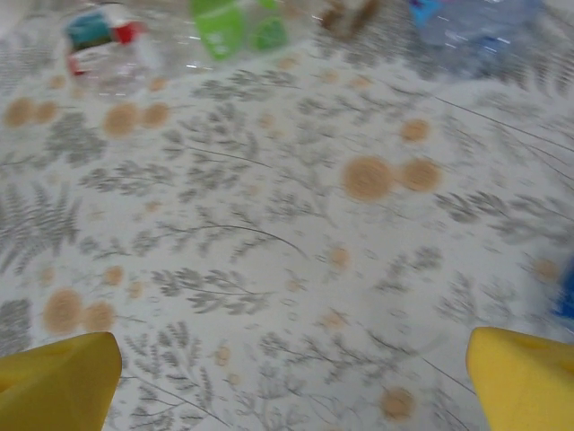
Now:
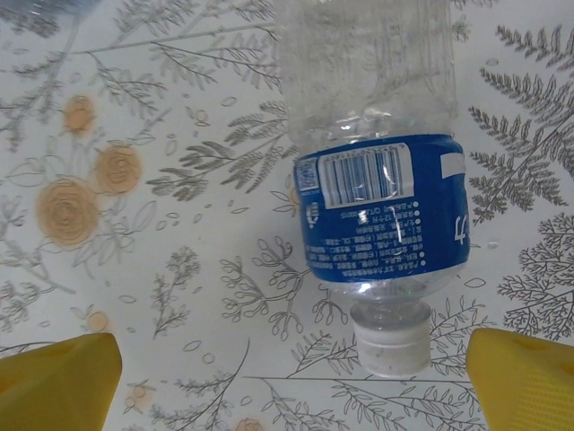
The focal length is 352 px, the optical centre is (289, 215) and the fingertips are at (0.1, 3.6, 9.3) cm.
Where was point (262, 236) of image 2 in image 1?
[498, 275]
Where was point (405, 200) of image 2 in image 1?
out of view
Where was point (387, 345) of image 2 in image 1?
out of view
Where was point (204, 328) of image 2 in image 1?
[413, 306]
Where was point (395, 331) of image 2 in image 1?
out of view
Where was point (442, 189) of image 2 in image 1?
out of view
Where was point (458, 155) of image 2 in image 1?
out of view
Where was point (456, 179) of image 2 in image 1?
out of view
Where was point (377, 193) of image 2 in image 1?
out of view
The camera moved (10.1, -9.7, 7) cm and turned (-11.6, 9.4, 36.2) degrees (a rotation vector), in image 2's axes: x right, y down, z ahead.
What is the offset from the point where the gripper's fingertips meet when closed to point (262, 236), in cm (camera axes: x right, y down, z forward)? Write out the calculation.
Same point in image 1: (498, 275)
Lens distortion: small
Without the rotation = (498, 275) rotated by (11.6, -9.4, -36.2) degrees = (407, 96)
Parallax in x = 407 − 262 = 145 px
Pixels from centre = 407 − 289 = 118 px
Depth = (focal length × move right − pixels from centre × move ahead) ÷ parallax = (352 × 10.1 − 118 × 7) ÷ 145 = (3555.2 − 826) ÷ 145 = 2729.2 ÷ 145 = 18.8 cm
Right of the camera = (x − centre x) × depth ÷ focal length = (262 − 289) × 18.8 ÷ 352 = -1.4 cm
Down from the camera = (y − centre y) × depth ÷ focal length = (236 − 215) × 18.8 ÷ 352 = 1.1 cm
Offset = (right, down, depth) − fingertips = (-1.4, 1.1, 18.8) − (0.1, 3.6, 9.3) = (-1.5, -2.5, 9.5) cm
Between the fingers? no
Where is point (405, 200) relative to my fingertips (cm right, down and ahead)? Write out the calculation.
Same point in image 1: out of view, so can't triangulate
Depth by eye ≈ 11.2 cm
Right of the camera = (x − centre x) × depth ÷ focal length = (405 − 289) × 11.2 ÷ 352 = 3.7 cm
Down from the camera = (y − centre y) × depth ÷ focal length = (200 − 215) × 11.2 ÷ 352 = -0.5 cm
Offset = (right, down, depth) − fingertips = (3.7, -0.5, 11.2) − (0.1, 3.6, 9.3) = (3.6, -4.1, 1.9) cm
Between the fingers? no
